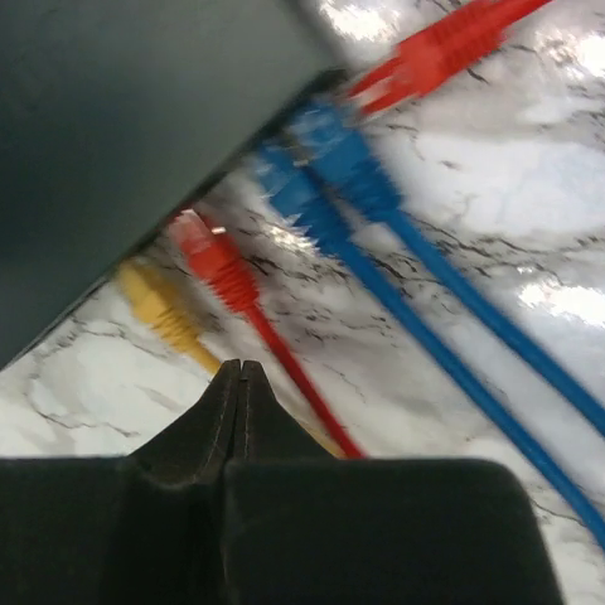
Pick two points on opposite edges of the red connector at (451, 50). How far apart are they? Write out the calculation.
True size: about 1.1 cm
Edges: (434, 24), (463, 69)
Size in the image = sqrt((463 - 434)^2 + (69 - 24)^2) = 54 px
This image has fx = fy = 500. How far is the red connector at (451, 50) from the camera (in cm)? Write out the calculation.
Distance from the camera = focal length * true size / size in the image = 500 * 1.1 / 54 = 10.2 cm
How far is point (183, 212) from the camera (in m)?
0.139
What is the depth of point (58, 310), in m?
0.157
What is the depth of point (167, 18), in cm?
11.2
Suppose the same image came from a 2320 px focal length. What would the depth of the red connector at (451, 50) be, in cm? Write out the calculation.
Distance from the camera = focal length * true size / size in the image = 2320 * 1.1 / 54 = 47.3 cm
